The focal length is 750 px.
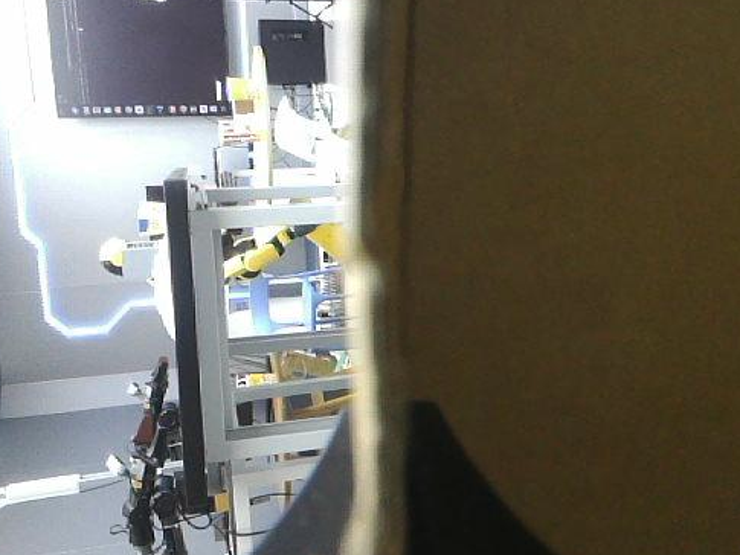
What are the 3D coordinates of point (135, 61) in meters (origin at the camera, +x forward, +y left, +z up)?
(4.611, 1.424, 1.314)

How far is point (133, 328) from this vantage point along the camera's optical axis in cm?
526.1

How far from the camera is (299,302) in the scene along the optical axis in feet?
12.413

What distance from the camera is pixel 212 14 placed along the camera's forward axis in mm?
4605

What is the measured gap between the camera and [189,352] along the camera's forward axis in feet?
4.290

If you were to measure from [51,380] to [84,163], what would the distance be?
1554 millimetres

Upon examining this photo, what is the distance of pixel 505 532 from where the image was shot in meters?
0.081

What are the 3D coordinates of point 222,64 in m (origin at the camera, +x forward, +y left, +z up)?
(4.693, 0.918, 1.325)

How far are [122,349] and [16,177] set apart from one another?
133.6 cm

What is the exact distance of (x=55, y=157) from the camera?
4815 millimetres

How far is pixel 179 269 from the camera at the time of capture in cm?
125.7

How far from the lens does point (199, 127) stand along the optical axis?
486.0 cm

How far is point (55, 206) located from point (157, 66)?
1.139 m

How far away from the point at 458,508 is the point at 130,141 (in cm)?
507.1

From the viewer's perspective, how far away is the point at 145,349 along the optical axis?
5.328m

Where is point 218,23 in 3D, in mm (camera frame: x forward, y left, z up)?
(4623, 922, 1557)

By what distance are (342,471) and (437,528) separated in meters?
0.017

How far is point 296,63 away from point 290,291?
1.152 metres
